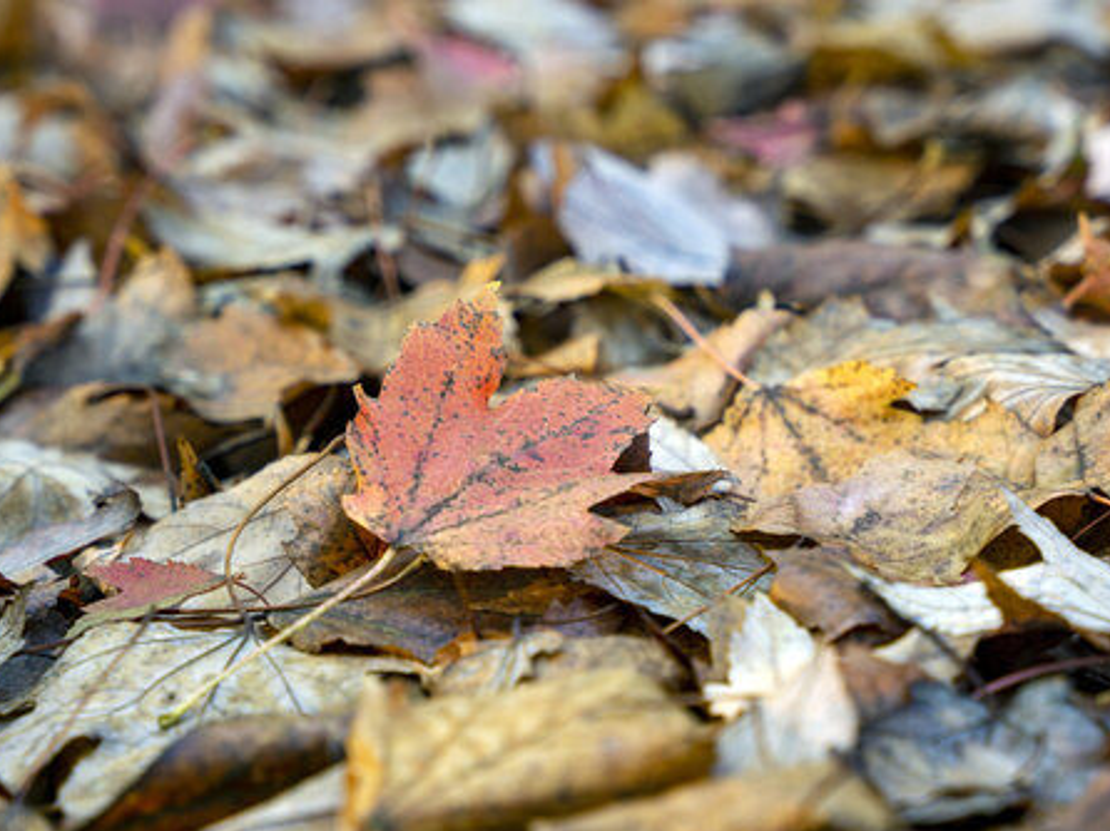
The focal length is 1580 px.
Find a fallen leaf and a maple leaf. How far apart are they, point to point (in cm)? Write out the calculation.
Fallen leaf: pixel (143, 692), depth ≈ 26.1 cm
Maple leaf: pixel (486, 454), depth ≈ 26.6 cm
Offset in the image plane ≈ 6.9 cm
Depth offset = 26.6 − 26.1 = 0.5 cm
Straight-line distance = √(offset in the image plane² + depth offset²) = √(6.9² + 0.5²) = 6.9 cm
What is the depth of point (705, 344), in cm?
33.5
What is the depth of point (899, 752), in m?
0.232
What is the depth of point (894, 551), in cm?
27.2
